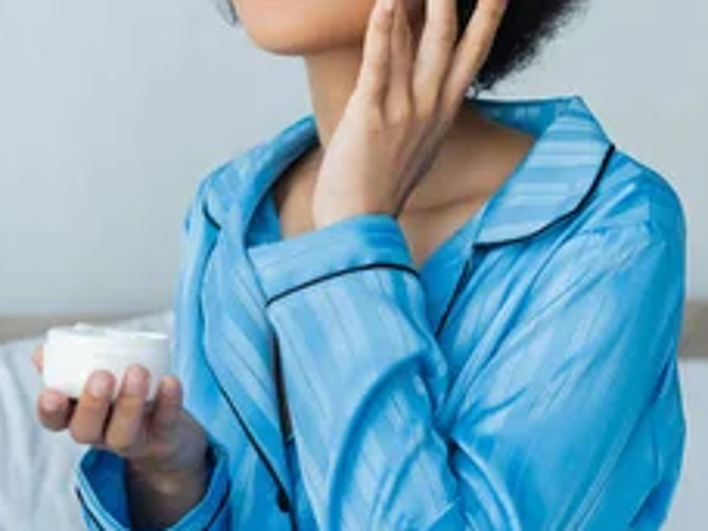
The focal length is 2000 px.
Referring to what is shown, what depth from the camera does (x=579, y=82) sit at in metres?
2.25

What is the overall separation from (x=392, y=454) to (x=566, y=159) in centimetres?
22

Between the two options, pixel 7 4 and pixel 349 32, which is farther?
pixel 7 4

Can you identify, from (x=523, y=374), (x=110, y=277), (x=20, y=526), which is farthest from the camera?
(x=110, y=277)

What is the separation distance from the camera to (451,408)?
1055mm

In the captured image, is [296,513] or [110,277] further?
[110,277]

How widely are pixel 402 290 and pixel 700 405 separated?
1.11 metres

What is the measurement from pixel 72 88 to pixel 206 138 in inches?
5.9

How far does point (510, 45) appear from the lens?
126 centimetres

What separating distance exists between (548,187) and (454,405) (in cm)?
14

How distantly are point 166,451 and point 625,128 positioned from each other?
128 cm

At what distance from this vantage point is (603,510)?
105 cm

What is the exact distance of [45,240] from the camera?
6.43 ft

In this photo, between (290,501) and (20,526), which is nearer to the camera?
(290,501)

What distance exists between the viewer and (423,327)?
103 centimetres

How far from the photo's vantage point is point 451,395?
106 cm

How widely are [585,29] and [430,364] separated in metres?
1.29

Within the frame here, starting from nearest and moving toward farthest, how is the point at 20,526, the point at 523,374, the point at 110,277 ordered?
the point at 523,374 < the point at 20,526 < the point at 110,277

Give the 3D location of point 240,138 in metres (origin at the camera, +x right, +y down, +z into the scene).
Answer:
(-0.12, -0.13, 2.05)

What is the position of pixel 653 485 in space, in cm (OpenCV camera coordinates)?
(17, 12, 111)

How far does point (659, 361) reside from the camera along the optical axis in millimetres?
1066

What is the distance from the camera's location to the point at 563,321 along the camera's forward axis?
1.04 metres

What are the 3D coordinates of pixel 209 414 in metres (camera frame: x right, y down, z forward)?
(-0.09, 0.09, 1.26)
